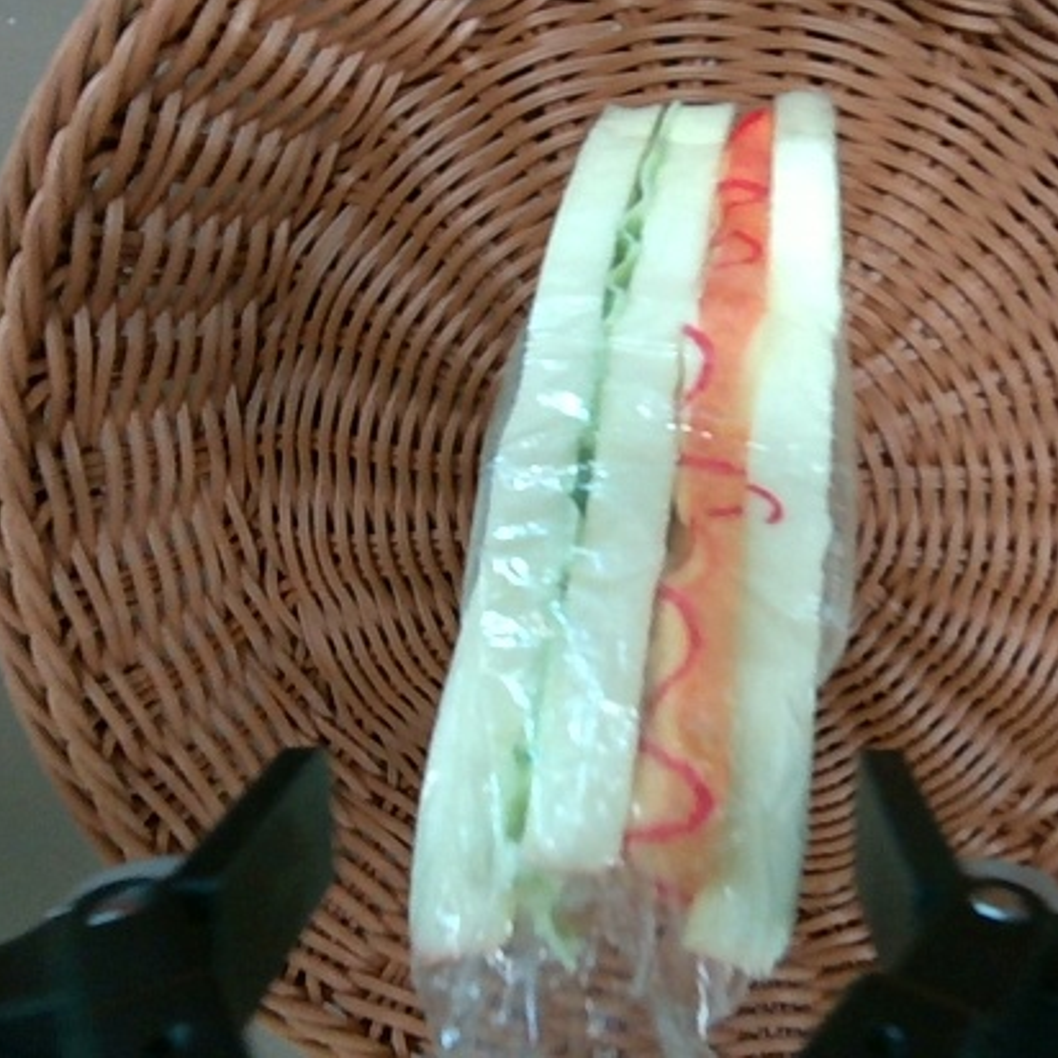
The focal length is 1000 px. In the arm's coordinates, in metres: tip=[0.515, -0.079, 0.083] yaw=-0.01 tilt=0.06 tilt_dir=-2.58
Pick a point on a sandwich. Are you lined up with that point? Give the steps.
Sandwich: pixel (643, 597)
Where the gripper would land: (600, 773)
Error right in the image ≈ 0.010 m
Error up in the image ≈ 0.038 m
Image right, in the arm's axes = (cos(yaw), sin(yaw)) = (cos(-0.01), sin(-0.01)) = (1.000, -0.010)
Image up, in the arm's axes = (-sin(yaw), cos(yaw)) = (0.010, 1.000)
Move = error right × image right + error up × image up = 0.010 × (1.000, -0.010) + 0.038 × (0.010, 1.000) = (0.010, 0.038) m
Target = tip + move = (0.515, -0.079) + (0.010, 0.038) = (0.525, -0.041) m
Distance to move = √(0.010² + 0.038²) = 0.039 m
Lined up (within 0.02 m)? 0.039 ≥ 0.02, so no
